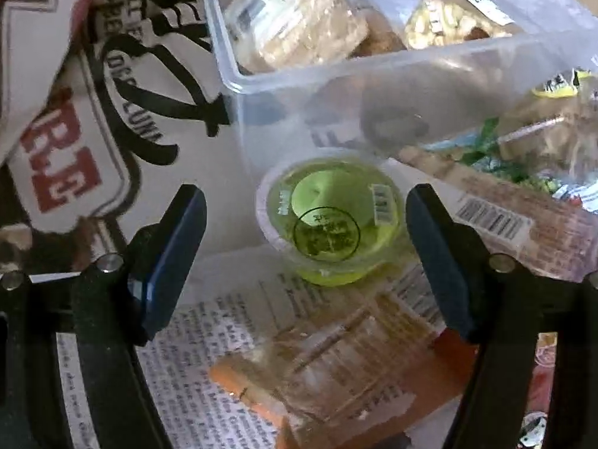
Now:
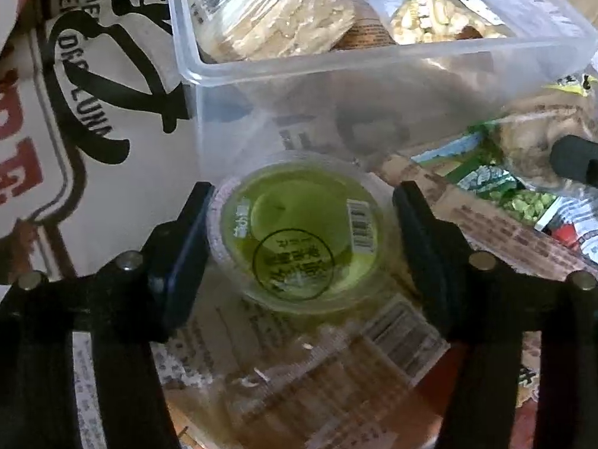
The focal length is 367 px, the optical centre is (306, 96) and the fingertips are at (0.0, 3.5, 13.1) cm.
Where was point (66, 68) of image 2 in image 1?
[116, 85]
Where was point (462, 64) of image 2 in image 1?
[471, 62]
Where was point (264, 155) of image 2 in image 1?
[297, 151]
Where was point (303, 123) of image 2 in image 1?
[330, 123]
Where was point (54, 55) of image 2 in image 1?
[104, 74]
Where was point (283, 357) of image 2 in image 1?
[316, 321]
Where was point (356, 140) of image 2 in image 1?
[378, 135]
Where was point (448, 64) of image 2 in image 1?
[458, 63]
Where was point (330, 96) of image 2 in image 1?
[353, 98]
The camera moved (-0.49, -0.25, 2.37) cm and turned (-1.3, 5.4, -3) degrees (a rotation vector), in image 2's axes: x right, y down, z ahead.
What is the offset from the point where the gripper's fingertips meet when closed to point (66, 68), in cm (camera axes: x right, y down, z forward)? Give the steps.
Match in image 1: (116, 85)
Lens distortion: too large to triangulate
Depth by eye ≈ 15.7 cm
Right of the camera ≈ -12.2 cm
Down from the camera ≈ -1.4 cm
From the fingertips = (right, down, depth) − fingertips = (-12.2, -1.4, 15.7) − (0.0, 3.5, 13.1) = (-12.2, -4.9, 2.6) cm
Between the fingers? no
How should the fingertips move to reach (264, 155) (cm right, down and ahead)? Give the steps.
Match in image 1: (297, 151)
Lens distortion: small
Corrected for the turn = (297, 151) rotated by (1.3, -5.4, 3) degrees = (260, 141)
Parallax in y = 141 − 155 = -14 px
Pixels from centre = 141 − 96 = 45 px
Depth = (focal length × move down − pixels from centre × move ahead) ÷ parallax = (367 × (-0.25) − 45 × 2.37) ÷ (-14) = (-91.75 − 106.65) ÷ (-14) = -198.4 ÷ (-14) = 14.2 cm
Right of the camera = (x − centre x) × depth ÷ focal length = (264 − 306) × 14.2 ÷ 367 = -1.6 cm
Down from the camera = (y − centre y) × depth ÷ focal length = (155 − 96) × 14.2 ÷ 367 = 2.3 cm
From the fingertips = (right, down, depth) − fingertips = (-1.6, 2.3, 14.2) − (0.0, 3.5, 13.1) = (-1.6, -1.2, 1.1) cm
Between the fingers? maybe
